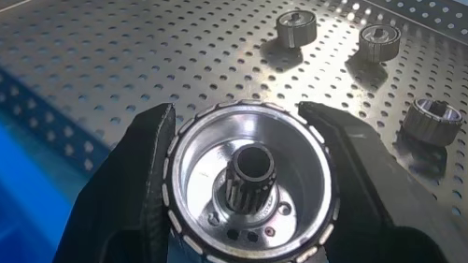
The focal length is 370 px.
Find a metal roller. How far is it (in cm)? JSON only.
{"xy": [433, 122], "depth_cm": 26.0}
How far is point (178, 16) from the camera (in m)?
0.342
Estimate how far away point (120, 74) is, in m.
0.270
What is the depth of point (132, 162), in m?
0.075
